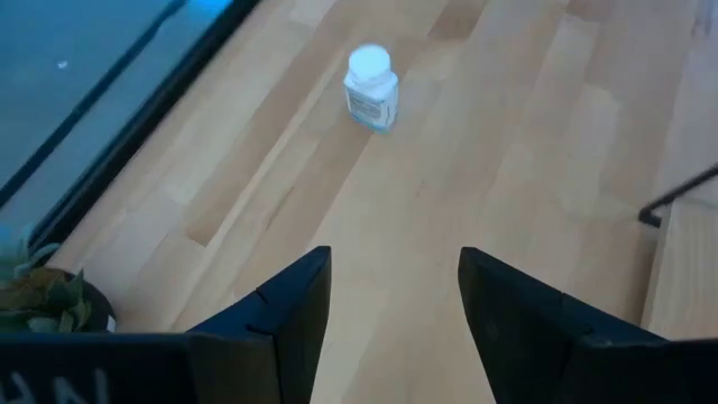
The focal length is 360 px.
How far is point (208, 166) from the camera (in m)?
0.409
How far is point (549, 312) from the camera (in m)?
0.066
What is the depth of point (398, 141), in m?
0.402
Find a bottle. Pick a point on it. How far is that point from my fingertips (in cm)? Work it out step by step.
Where the fingertips would meet: pixel (395, 268), depth ≈ 11.0 cm
Bottle: pixel (370, 79), depth ≈ 33.7 cm
Forward = object depth - fingertip depth = 33.7 - 11.0 = 22.7 cm
Right of the fingertips ≈ -0.2 cm
Down from the fingertips ≈ -13.6 cm
Straight-line distance = √(forward² + right² + down²) = √(22.7² + (-0.2)² + (-13.6)²) = 26.5 cm
